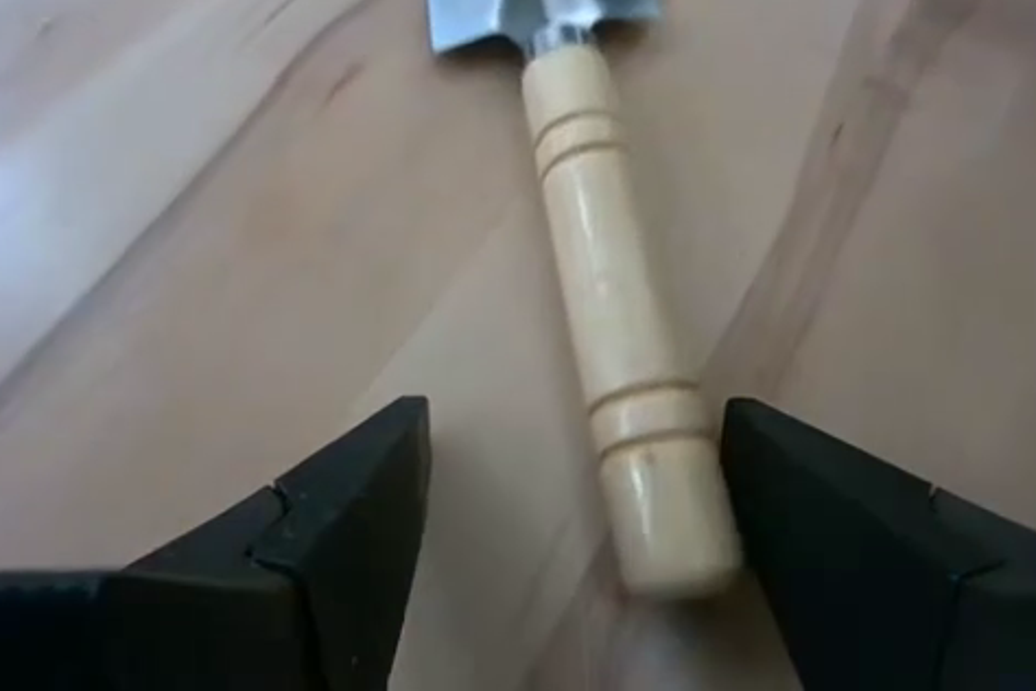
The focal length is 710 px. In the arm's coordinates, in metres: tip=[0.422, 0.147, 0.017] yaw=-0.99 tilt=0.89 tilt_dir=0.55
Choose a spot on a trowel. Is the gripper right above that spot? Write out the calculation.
Trowel: pixel (597, 276)
Where the gripper would land: (579, 434)
Error right in the picture ≈ 0.004 m
Error up in the picture ≈ 0.024 m
Picture right, in the arm's axes = (cos(yaw), sin(yaw)) = (cos(-0.99), sin(-0.99)) = (0.549, -0.836)
Picture up, in the arm's axes = (-sin(yaw), cos(yaw)) = (0.836, 0.549)
Move = error right × picture right + error up × picture up = 0.004 × (0.549, -0.836) + 0.024 × (0.836, 0.549) = (0.022, 0.010) m
New position = tip + move = (0.422, 0.147) + (0.022, 0.010) = (0.444, 0.157) m
Length of the move = √(0.022² + 0.010²) = 0.024 m
Lined up (within 0.02 m)? 0.024 ≥ 0.02, so no
